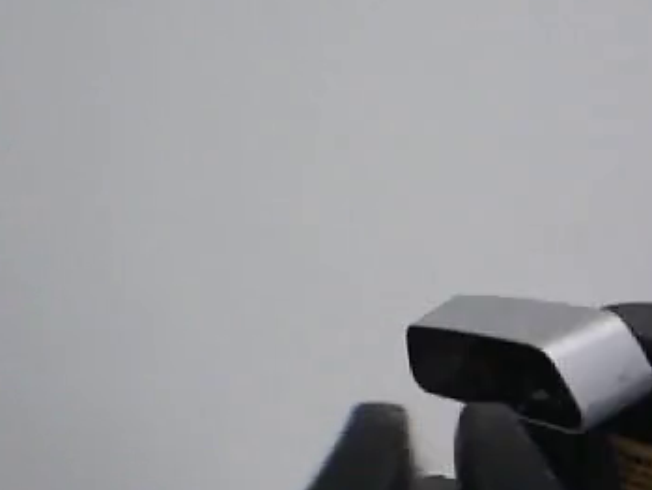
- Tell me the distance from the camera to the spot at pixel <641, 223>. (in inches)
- 21.5 in
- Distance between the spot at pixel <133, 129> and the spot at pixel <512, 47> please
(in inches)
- 11.3 in
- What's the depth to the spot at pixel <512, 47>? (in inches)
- 21.8 in
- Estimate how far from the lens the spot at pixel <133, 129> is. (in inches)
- 27.0 in
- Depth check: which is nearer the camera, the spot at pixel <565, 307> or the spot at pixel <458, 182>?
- The spot at pixel <565, 307>
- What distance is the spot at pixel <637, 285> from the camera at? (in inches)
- 21.8 in
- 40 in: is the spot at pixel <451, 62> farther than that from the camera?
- No
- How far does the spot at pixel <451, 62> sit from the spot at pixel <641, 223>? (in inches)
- 6.1 in
